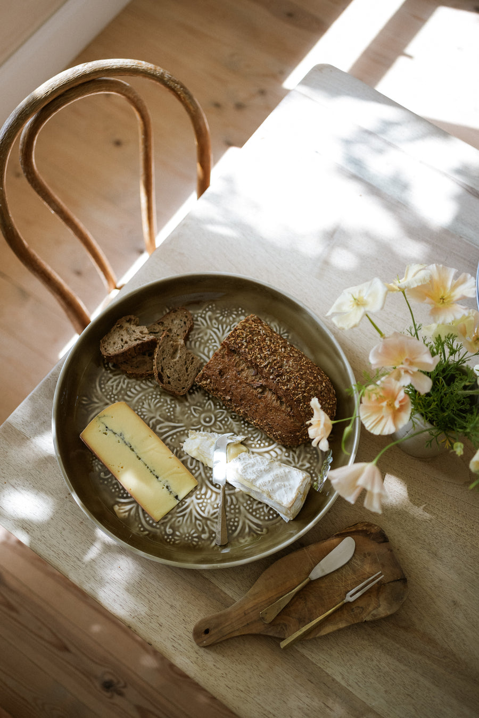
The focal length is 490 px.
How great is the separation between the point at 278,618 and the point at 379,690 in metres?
0.18

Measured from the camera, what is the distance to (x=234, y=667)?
2.41 ft

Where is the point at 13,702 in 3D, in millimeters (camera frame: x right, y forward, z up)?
(-642, 1399, -976)

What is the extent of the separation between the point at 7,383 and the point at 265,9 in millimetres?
2060

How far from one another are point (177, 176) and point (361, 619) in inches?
71.2

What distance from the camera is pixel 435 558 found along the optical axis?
788mm

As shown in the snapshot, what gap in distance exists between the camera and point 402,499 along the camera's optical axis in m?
0.82

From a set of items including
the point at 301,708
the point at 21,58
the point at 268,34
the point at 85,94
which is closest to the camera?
the point at 301,708

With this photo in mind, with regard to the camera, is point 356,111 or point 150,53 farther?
point 150,53

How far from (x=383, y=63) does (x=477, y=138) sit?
1.84 feet

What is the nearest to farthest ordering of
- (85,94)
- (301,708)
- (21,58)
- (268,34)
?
(301,708), (85,94), (21,58), (268,34)

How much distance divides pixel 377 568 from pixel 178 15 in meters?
2.52

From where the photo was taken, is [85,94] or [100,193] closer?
[85,94]

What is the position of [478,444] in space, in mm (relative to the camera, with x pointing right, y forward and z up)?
(317, 652, -114)

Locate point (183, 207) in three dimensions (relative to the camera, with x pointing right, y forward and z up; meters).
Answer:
(-0.23, 2.01, 0.62)

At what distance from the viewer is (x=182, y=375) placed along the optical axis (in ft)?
2.81

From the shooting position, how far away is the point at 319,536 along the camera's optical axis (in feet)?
2.63

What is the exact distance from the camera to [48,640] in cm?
142

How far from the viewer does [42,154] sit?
2.06 meters

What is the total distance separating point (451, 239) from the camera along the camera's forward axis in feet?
3.20

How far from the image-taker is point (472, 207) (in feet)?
3.26

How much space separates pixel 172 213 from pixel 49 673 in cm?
163

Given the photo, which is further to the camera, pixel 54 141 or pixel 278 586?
pixel 54 141
